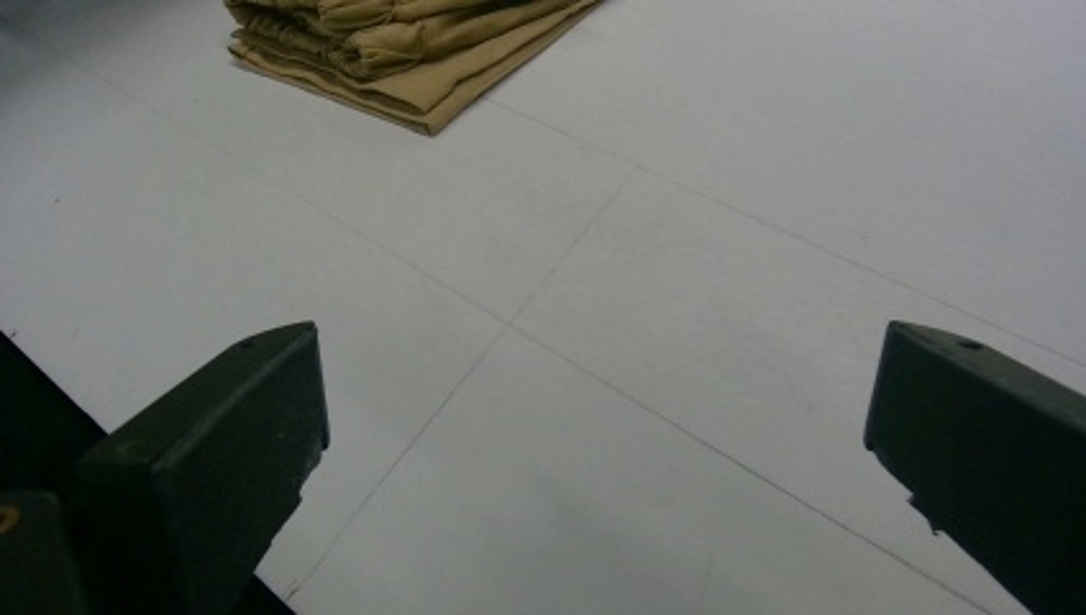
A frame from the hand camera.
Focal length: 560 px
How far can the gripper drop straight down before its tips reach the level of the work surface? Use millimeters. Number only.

77

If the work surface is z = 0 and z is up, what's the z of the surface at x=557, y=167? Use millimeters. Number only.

0

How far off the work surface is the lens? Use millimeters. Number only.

177

